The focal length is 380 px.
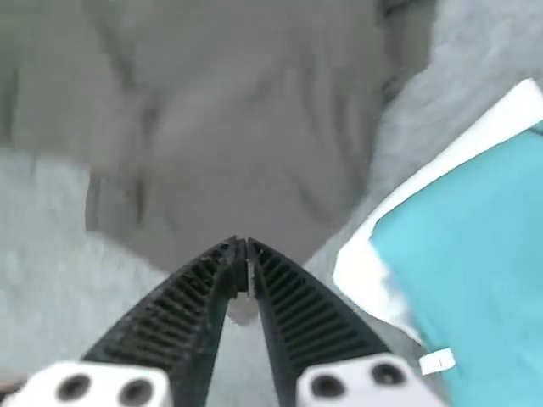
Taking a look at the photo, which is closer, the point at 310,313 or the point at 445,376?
the point at 310,313

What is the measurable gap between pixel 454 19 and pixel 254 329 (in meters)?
0.21

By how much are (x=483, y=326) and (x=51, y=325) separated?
0.25 metres

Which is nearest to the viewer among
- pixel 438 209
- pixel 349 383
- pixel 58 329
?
pixel 349 383

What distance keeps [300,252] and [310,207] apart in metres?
0.03

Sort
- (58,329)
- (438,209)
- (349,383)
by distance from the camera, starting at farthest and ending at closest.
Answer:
(58,329) > (438,209) > (349,383)

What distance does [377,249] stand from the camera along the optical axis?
0.19m

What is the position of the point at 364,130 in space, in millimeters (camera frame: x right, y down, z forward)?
(47, -41, 211)

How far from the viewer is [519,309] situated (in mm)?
181

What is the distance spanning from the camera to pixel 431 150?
0.22m

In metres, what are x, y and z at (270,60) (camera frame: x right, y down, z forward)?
(-0.004, -0.074, 0.198)

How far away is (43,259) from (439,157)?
0.768ft

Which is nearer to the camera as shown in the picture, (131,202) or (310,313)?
(310,313)

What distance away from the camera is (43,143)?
0.21 meters

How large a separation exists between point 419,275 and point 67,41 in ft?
0.69

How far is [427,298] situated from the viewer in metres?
0.18

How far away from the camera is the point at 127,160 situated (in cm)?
21.3

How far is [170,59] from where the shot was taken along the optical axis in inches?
7.76

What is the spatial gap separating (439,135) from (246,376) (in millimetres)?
199

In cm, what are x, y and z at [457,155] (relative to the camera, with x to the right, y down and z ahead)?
(9.2, -2.5, 19.8)

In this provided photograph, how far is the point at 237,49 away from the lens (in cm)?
19.5

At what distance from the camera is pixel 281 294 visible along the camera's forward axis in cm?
10.5
